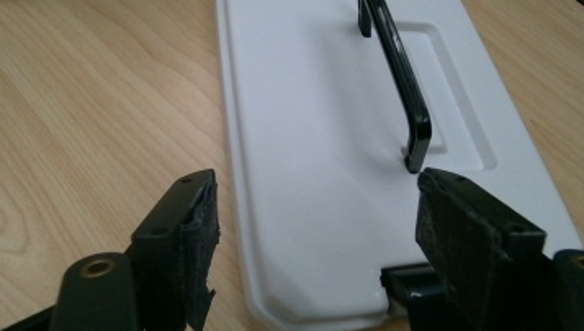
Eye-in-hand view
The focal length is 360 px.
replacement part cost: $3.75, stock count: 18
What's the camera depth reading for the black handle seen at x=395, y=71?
The black handle seen at x=395, y=71 is at a depth of 16.3 cm.

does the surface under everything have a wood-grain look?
yes, it has a light wood-grain pattern.

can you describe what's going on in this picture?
a white plastic lid-like object with rounded corners and a black bar handle lies on a light wood-grain surface. two dark gripper fingers reach in from the bottom left and bottom right. there's also a shiny black piece at the near edge of the white object, partly hidden by the right finger.

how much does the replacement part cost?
the replacement part costs $3.75.

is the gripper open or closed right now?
the gripper is open, with a wide gap between its two fingers.

